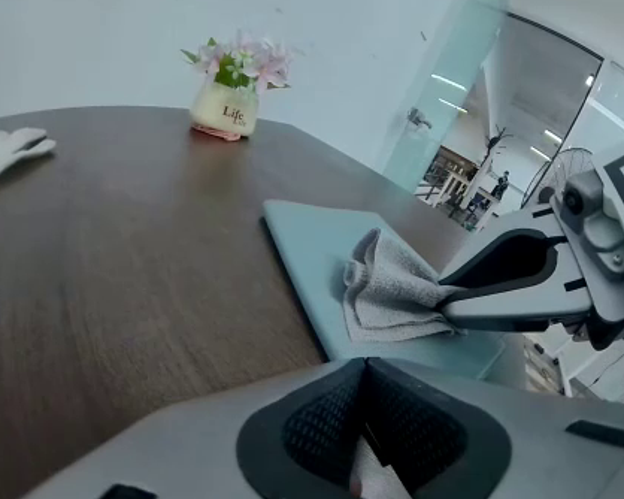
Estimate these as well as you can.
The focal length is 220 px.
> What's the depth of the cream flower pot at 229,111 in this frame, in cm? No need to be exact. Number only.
38
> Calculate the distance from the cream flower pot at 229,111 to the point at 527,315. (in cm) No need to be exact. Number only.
50
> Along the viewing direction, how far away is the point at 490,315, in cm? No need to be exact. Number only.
11
